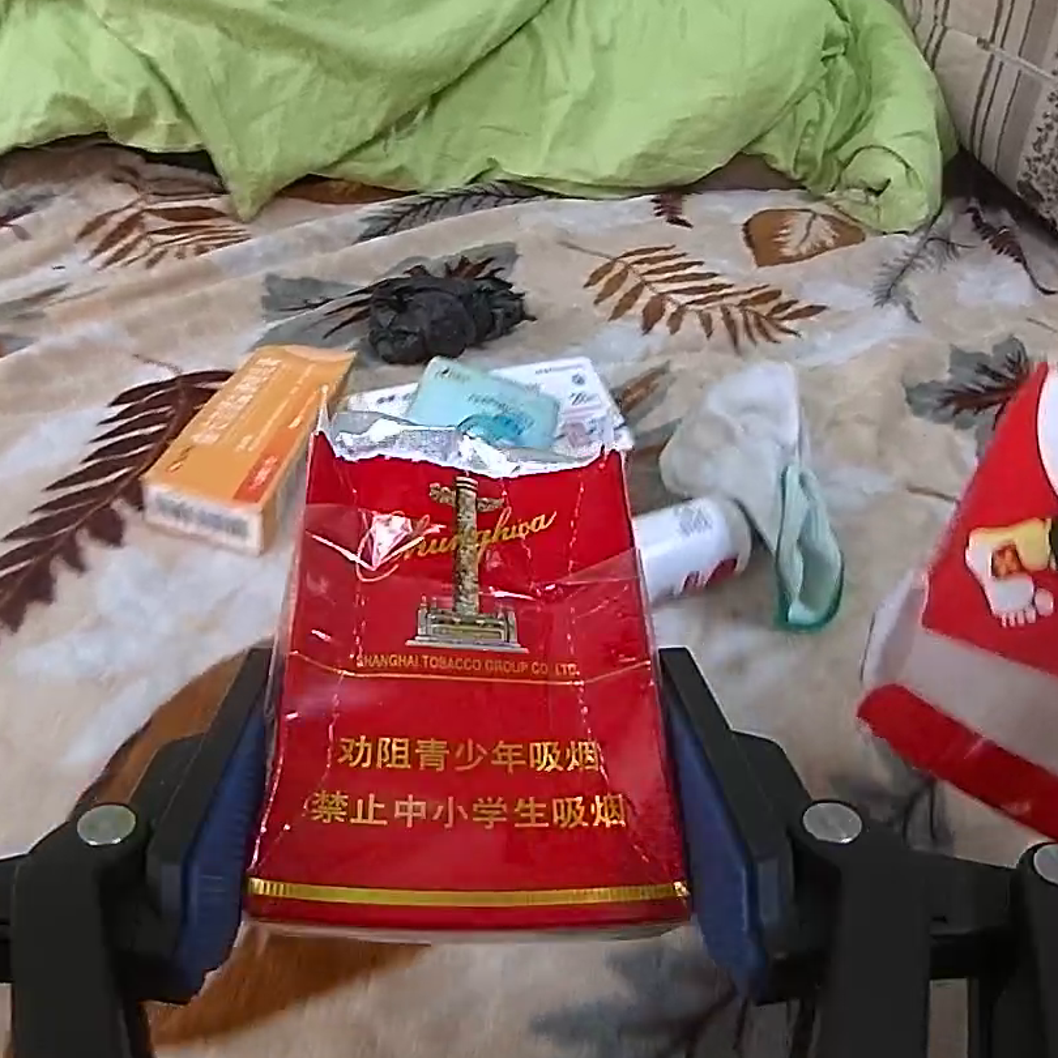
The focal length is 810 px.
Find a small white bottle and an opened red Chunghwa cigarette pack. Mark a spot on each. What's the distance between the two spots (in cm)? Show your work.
Small white bottle: at (689, 547), depth ~ 25.8 cm
Opened red Chunghwa cigarette pack: at (466, 698), depth ~ 10.3 cm
Gap in the image plane ~ 7.3 cm
Depth gap = 25.8 - 10.3 = 15.5 cm
Straight-line distance = sqrt(gap in the image plane**2 + depth gap**2) = sqrt(7.3**2 + 15.5**2) = 17.1 cm
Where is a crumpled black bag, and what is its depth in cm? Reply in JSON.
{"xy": [436, 312], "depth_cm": 37.3}
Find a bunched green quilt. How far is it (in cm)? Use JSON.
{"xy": [370, 17], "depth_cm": 53.8}
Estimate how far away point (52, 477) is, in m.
0.297
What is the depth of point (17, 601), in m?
0.241
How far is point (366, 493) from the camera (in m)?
0.122
